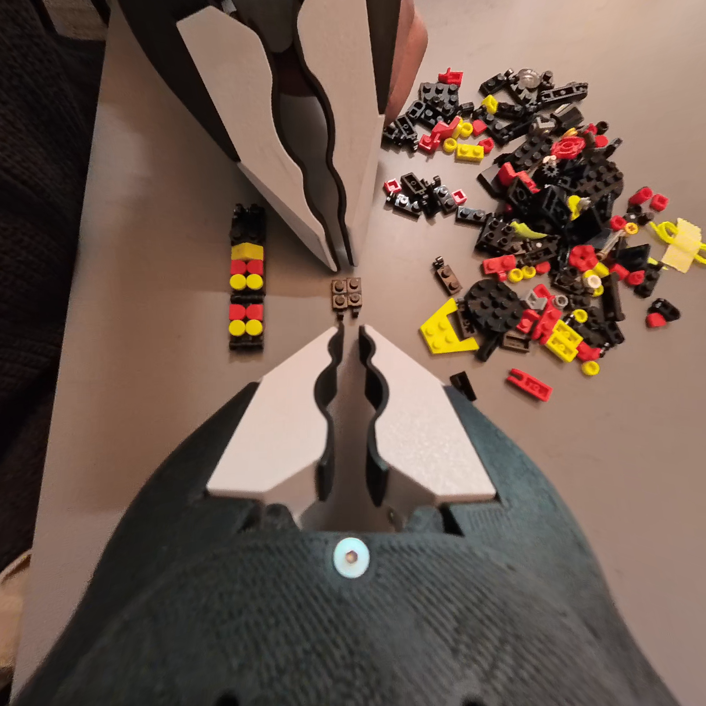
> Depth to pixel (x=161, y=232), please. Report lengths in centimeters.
Roughly 16.2 cm from the viewpoint.
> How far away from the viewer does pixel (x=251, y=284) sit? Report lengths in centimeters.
Estimated at 15.0 cm.
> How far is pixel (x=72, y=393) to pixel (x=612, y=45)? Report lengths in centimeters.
Around 40.0 cm, point to point.
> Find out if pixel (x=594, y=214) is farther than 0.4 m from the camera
No
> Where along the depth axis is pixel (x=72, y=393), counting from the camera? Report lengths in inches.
I'd say 5.7 in.
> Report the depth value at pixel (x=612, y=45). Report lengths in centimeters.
Its depth is about 20.7 cm.
